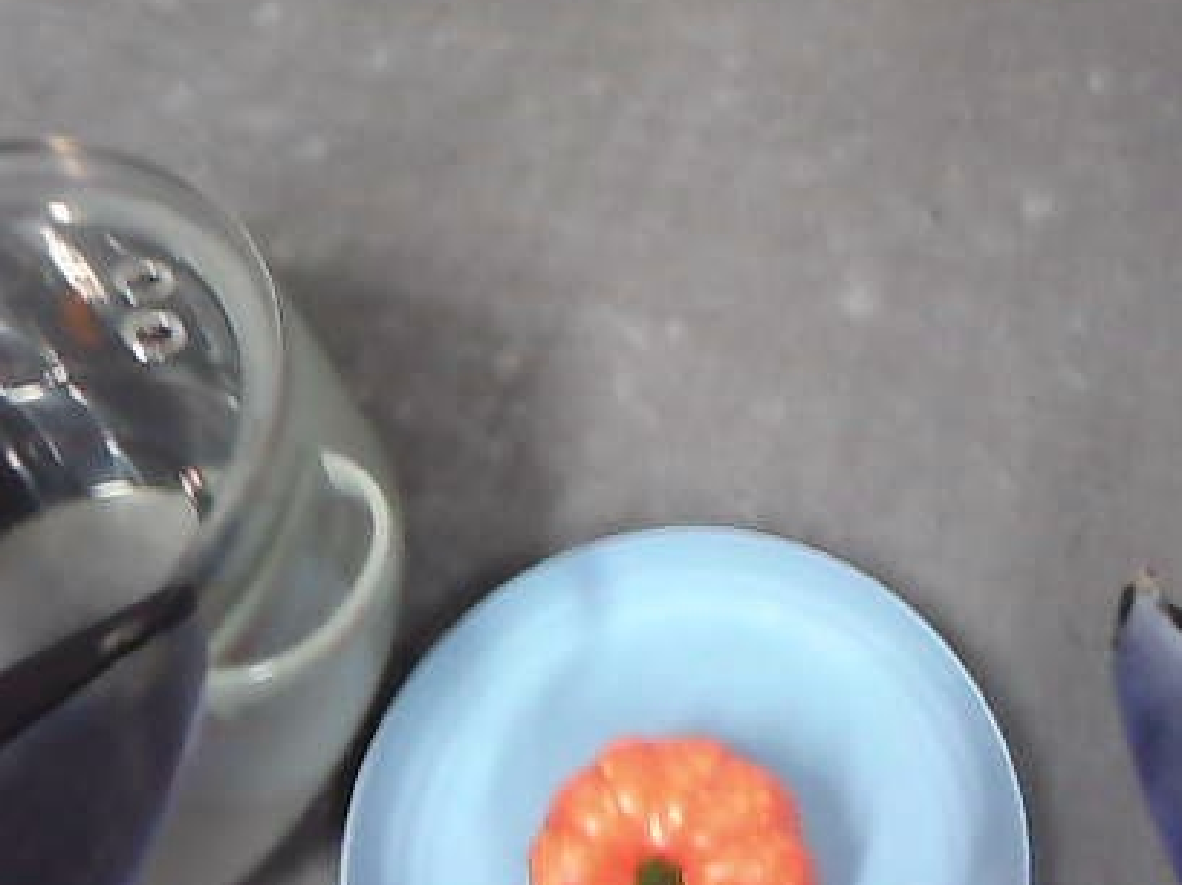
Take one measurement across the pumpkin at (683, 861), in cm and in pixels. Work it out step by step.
Physical span: about 7.4 cm
Endpoints: (529, 872), (806, 854)
Span in the image = sqrt((806 - 529)^2 + (872 - 854)^2) = 278 px
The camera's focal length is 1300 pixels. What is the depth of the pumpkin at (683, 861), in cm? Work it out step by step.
Depth = focal length * physical span / span in the image = 1300 * 7.4 / 278 = 34.6 cm
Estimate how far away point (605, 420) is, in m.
0.50
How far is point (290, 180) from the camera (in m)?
0.60
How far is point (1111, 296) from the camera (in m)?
0.51
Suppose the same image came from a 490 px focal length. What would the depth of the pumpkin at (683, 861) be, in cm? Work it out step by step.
Depth = focal length * physical span / span in the image = 490 * 7.4 / 278 = 13.0 cm
